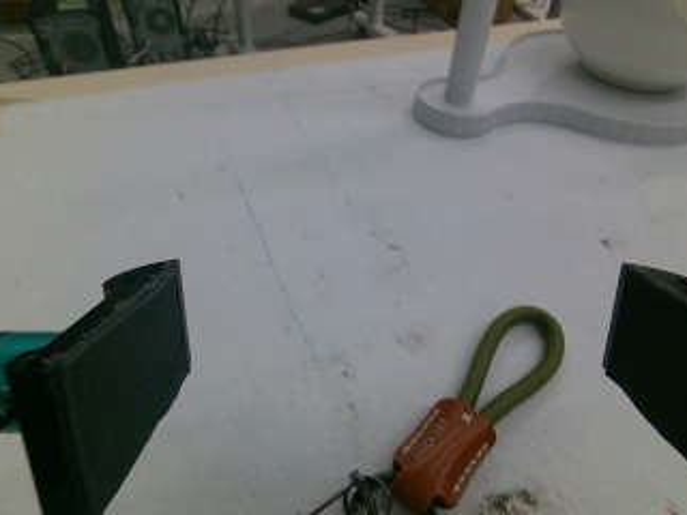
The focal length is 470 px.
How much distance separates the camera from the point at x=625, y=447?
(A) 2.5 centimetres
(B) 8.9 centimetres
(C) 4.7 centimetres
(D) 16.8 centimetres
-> D
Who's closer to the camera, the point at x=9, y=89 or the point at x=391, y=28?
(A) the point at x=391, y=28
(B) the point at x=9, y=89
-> B
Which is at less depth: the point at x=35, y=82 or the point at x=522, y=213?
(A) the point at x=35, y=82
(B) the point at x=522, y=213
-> B
